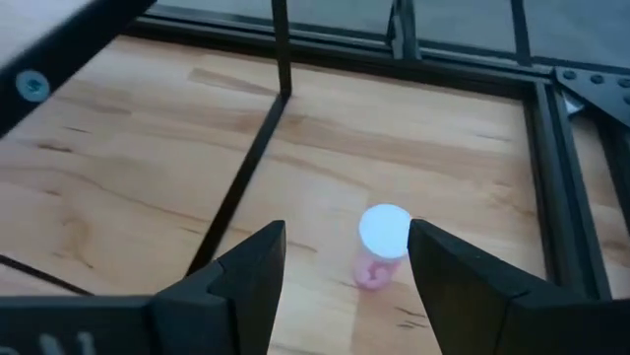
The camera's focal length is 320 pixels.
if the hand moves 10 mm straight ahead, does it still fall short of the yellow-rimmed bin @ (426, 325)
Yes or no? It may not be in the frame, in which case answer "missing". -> missing
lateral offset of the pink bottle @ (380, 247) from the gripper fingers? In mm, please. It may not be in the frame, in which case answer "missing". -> Lining my fingers up with the pink bottle @ (380, 247) takes a sideways move of 17 mm to the right.
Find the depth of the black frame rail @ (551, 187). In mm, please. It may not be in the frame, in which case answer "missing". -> The estimated depth of the black frame rail @ (551, 187) from the camera is 210 mm.
